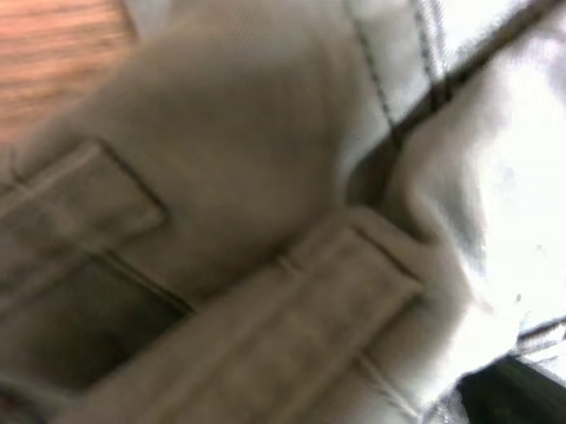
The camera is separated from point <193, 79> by 7.6 centimetres.
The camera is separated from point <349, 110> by 8.5 centimetres.
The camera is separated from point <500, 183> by 8.8 centimetres.
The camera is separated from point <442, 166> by 8.3 centimetres.
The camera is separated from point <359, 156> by 8.8 centimetres.
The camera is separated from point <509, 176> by 8.9 centimetres.
